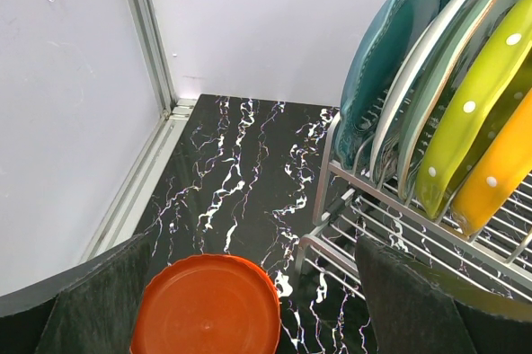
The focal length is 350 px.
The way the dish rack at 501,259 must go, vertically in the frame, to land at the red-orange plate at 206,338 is down.
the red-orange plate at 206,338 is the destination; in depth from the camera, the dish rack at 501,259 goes farther
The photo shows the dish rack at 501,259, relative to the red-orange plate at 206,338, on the right.
